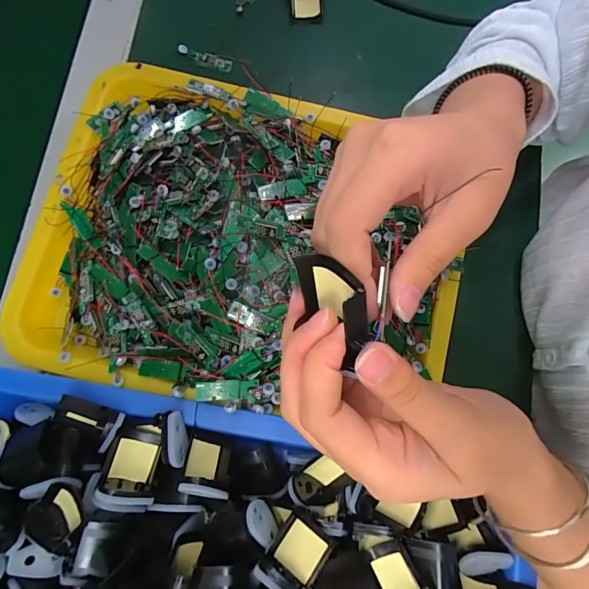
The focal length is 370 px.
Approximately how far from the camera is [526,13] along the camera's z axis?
0.246 m

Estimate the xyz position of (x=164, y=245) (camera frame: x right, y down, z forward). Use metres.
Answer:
(-0.098, -0.037, 0.280)

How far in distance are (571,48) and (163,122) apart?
29.6 cm

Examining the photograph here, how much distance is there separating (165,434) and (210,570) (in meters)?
0.084

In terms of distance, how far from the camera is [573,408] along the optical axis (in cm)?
24.5

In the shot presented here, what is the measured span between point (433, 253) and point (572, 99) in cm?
20.3

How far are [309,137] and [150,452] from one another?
26.8 centimetres

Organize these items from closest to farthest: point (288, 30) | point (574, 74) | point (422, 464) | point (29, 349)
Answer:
1. point (422, 464)
2. point (574, 74)
3. point (29, 349)
4. point (288, 30)

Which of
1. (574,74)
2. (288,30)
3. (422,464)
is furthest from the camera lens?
(288,30)

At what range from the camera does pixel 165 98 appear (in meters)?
0.309

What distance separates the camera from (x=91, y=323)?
0.954 ft

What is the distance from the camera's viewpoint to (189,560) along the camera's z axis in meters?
0.234

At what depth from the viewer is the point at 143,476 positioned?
24.8cm

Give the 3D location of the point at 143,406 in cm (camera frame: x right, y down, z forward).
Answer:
(-10.6, 7.9, 26.1)

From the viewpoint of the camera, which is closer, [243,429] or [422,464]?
[422,464]

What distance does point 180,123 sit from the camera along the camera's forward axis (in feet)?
1.001

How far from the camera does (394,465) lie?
0.131 meters

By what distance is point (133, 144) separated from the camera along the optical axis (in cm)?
30.3

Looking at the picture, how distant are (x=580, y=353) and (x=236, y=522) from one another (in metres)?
0.240

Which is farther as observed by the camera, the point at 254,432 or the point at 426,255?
the point at 254,432

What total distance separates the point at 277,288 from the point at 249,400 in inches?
3.25

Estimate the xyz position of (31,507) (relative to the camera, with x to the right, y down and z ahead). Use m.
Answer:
(-0.174, 0.141, 0.245)
